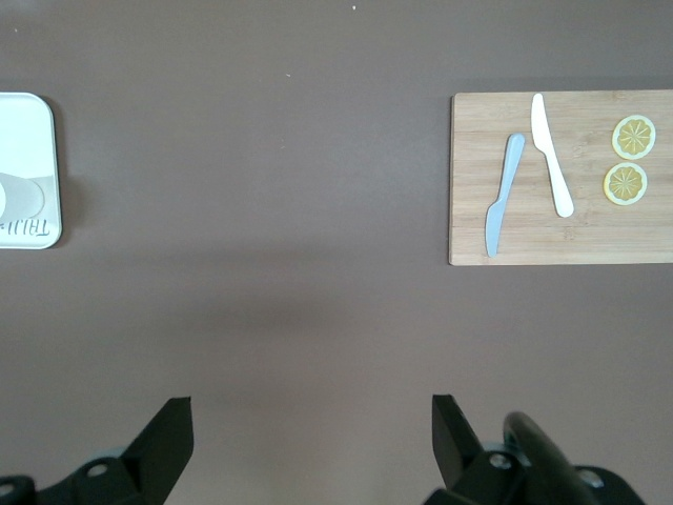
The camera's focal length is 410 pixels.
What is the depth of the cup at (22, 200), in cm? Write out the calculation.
Real size ≈ 5.9 cm
Opposite edges: (22, 178), (22, 219)
Apparent size = 219 - 178 = 41 px
Depth = focal length · real size / apparent size = 410 · 5.9 / 41 = 59.0 cm
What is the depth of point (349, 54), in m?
0.565
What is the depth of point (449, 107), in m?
0.572
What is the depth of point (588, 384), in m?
0.620
